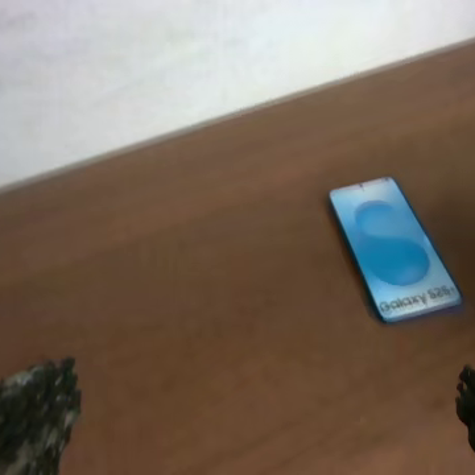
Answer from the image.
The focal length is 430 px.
Prompt: does the phone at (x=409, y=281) fall within 600 millimeters of gripper tips
A) Yes
B) No
Response: A) Yes

